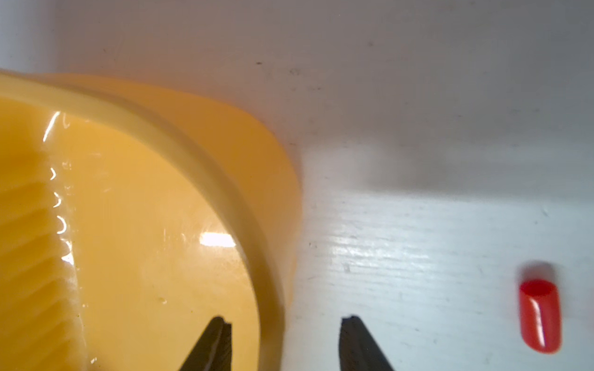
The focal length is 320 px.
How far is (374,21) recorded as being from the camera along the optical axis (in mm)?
104

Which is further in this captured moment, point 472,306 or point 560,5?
point 472,306

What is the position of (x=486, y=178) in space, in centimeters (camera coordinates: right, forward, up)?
(6.6, 11.5, 0.3)

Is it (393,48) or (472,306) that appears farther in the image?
(472,306)

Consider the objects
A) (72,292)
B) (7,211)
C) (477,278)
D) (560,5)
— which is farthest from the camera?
(72,292)

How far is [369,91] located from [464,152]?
38 mm

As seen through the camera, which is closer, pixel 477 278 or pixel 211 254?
pixel 477 278

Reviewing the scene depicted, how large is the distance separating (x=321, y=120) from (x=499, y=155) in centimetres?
6.2

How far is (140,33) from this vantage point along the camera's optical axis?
12.6 cm

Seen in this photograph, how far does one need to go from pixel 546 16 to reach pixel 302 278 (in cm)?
12.6

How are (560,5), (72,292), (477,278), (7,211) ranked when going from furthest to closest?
(72,292) > (7,211) > (477,278) > (560,5)

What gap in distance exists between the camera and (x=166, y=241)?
163 millimetres

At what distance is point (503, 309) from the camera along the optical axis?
0.432 ft

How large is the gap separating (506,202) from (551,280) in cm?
3.2

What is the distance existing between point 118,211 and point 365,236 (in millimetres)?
126

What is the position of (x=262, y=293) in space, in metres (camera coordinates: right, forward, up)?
(-0.008, 0.076, -0.023)

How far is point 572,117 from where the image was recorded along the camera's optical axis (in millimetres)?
101

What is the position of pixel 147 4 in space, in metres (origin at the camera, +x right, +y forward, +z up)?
(-0.062, 0.121, 0.070)

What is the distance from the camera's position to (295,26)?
11.0 cm

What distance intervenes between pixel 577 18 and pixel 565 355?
11.4 cm

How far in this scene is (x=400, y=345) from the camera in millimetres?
150

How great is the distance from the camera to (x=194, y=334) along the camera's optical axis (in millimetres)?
183

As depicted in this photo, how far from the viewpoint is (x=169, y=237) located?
16.2cm
